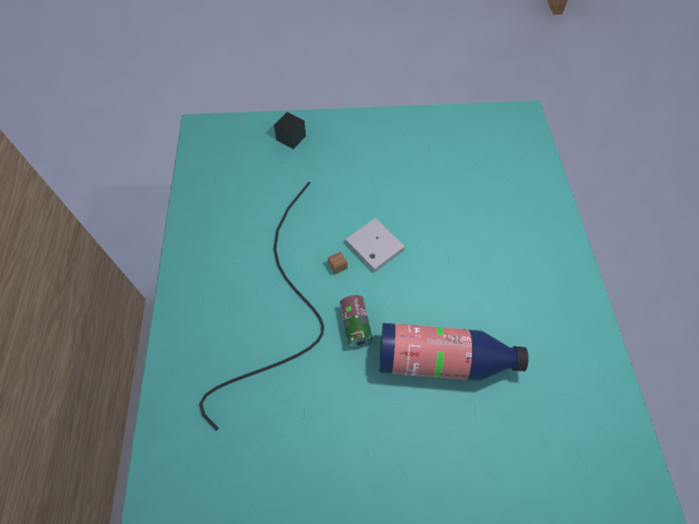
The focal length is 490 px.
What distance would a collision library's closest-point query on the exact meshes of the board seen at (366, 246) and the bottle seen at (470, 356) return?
9.3 cm.
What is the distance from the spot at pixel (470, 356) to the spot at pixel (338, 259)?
22.4 cm.
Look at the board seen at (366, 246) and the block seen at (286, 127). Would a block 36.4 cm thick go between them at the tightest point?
No.
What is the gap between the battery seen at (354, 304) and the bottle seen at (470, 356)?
1.1 cm.
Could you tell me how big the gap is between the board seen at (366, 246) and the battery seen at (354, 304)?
5.0 cm.
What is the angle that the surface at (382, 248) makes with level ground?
0°.
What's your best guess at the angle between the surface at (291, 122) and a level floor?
0°.
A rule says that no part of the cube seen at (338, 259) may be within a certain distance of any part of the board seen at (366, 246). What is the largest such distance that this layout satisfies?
2.1 cm.
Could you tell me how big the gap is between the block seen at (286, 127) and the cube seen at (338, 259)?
22.2 cm.
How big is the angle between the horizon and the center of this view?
61°.
